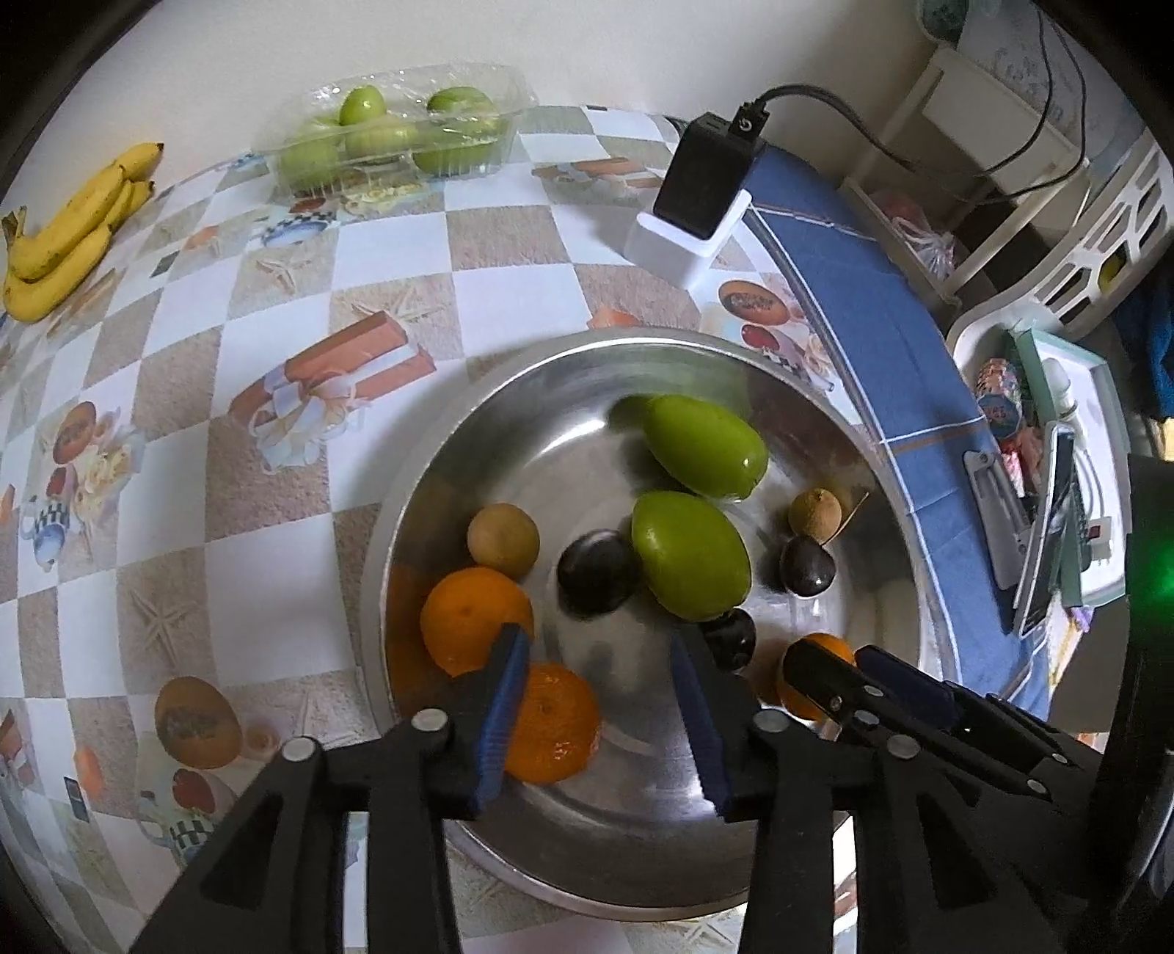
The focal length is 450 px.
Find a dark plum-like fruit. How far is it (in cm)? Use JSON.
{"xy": [596, 571], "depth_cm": 15.5}
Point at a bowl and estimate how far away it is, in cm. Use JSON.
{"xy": [625, 839], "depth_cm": 14.2}
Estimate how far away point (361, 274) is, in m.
0.193
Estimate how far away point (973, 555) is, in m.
0.239
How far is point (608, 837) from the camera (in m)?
0.141
